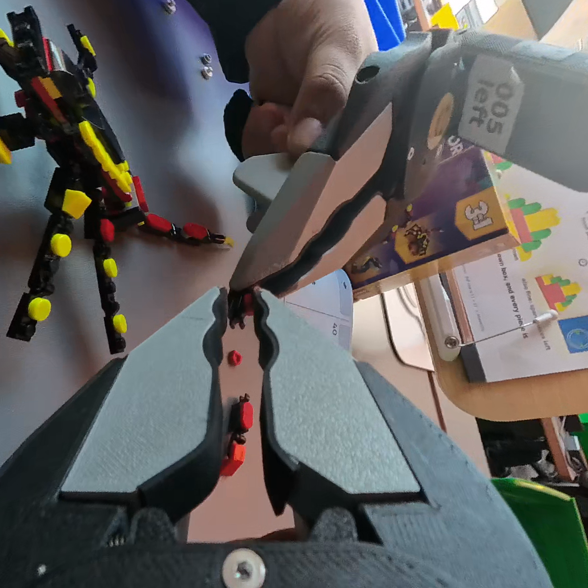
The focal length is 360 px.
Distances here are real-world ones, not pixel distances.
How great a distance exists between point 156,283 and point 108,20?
0.174m

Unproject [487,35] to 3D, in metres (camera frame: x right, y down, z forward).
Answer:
(0.092, -0.125, 0.207)

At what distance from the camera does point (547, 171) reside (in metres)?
0.196

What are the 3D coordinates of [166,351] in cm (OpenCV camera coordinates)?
(-3.6, 1.6, 9.3)

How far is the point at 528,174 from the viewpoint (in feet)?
1.312

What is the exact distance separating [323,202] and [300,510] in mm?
117

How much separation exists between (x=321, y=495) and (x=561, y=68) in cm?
19.9

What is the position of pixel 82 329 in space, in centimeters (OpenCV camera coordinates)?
(-9.6, 1.6, 14.7)

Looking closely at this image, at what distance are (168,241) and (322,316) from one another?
141mm

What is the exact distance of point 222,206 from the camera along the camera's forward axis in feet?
0.848

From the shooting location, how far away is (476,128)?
21.5 cm

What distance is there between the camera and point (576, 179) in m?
0.188

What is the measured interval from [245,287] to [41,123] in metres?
0.090

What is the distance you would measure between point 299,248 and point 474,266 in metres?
0.285

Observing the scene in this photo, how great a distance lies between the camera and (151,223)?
0.189m

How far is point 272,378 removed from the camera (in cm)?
8.8

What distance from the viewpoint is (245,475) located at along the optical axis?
0.195 meters

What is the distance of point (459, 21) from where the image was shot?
401.6 centimetres
